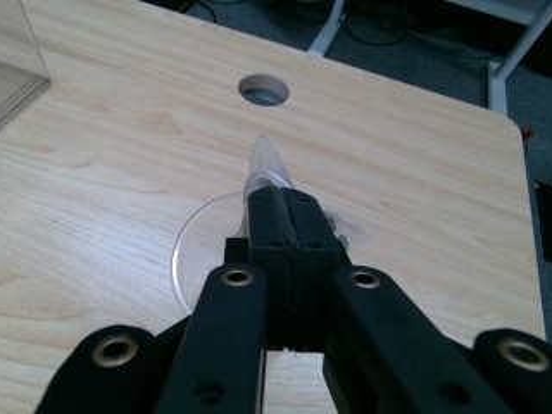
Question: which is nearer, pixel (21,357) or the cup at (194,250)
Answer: pixel (21,357)

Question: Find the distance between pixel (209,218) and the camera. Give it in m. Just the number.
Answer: 0.266

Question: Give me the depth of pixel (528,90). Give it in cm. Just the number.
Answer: 181.7

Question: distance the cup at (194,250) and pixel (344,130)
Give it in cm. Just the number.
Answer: 18.2

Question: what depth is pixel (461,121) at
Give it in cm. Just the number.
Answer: 38.4

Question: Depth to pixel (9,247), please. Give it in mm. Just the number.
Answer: 226

